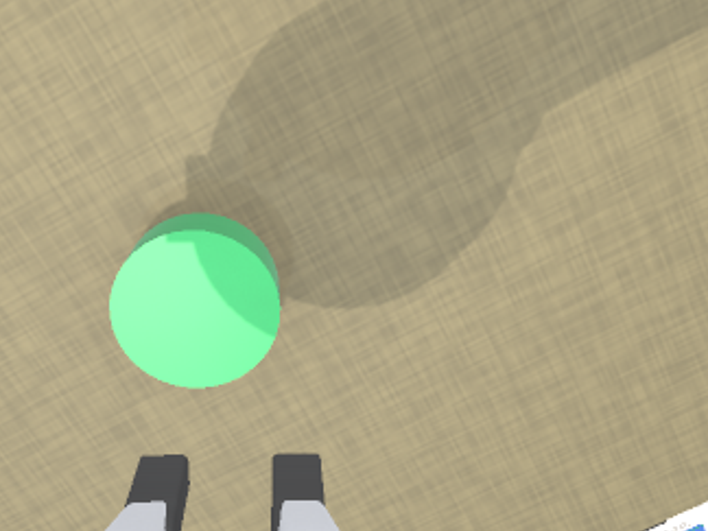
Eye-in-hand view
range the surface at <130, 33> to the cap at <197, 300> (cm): 8
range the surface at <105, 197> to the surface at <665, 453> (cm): 21
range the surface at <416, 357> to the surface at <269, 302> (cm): 6
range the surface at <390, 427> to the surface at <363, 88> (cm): 11
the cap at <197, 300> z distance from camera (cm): 19
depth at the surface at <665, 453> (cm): 25
